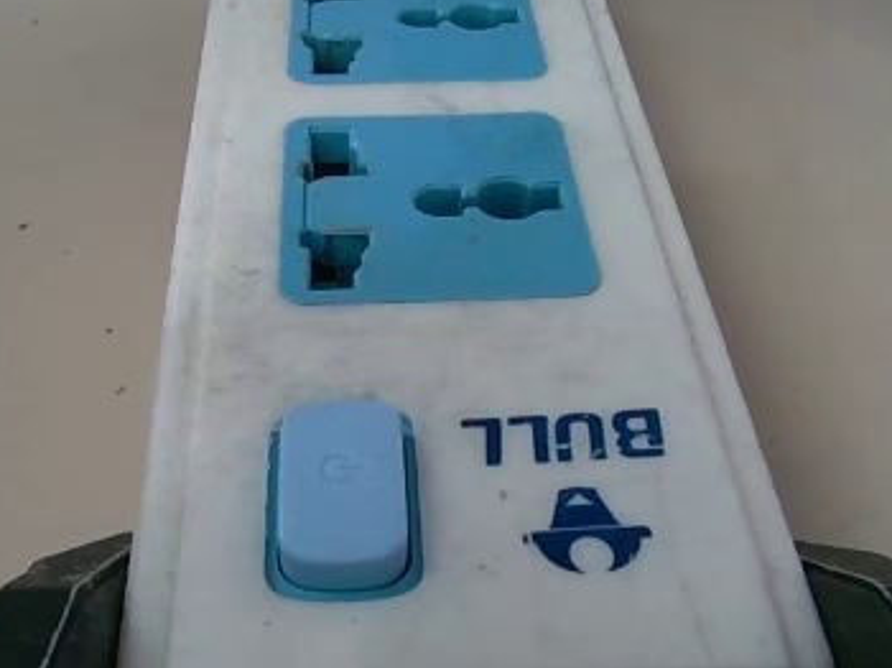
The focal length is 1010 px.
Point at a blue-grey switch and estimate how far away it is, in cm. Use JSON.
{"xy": [342, 539], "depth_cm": 7.7}
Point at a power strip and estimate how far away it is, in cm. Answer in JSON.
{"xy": [467, 582], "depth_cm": 7.8}
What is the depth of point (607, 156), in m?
0.110
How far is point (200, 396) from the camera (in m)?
0.089
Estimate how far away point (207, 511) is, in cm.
8.2
